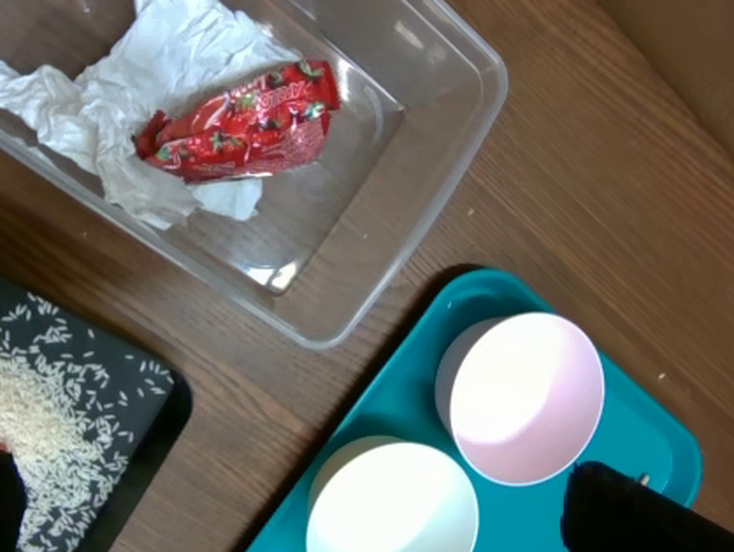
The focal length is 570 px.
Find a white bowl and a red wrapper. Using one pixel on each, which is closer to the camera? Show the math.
White bowl: at (522, 378), depth ≈ 41.9 cm
Red wrapper: at (251, 132), depth ≈ 31.0 cm
Depths: 31.0 < 41.9
Closer to the camera: red wrapper
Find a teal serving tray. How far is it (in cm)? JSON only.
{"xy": [641, 443], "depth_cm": 47.2}
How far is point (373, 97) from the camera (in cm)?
38.5
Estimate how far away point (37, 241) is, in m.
0.345
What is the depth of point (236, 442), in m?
0.390
